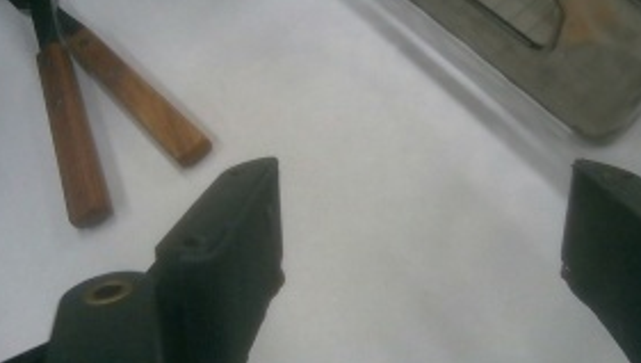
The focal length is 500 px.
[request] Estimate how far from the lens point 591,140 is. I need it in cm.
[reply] 18.7 centimeters
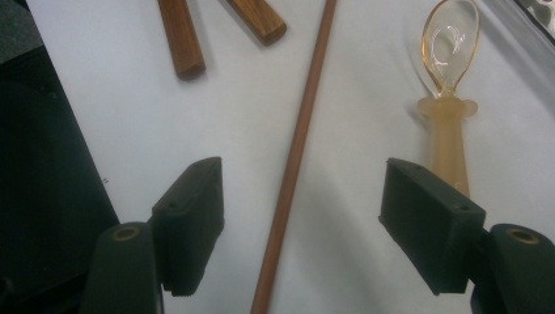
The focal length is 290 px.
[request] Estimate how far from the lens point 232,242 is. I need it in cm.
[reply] 13.9 centimeters
